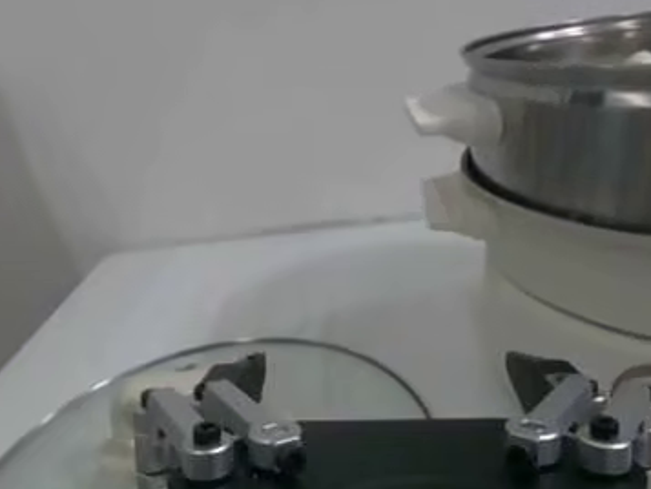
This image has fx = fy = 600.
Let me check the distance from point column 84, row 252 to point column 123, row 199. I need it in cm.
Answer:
8.7cm
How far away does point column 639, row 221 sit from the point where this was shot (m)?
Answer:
0.255m
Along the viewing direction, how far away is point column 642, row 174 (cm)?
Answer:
24.6cm
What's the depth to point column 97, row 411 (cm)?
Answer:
44.0cm
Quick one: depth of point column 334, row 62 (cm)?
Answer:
64.2cm
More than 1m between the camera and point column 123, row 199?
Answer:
no
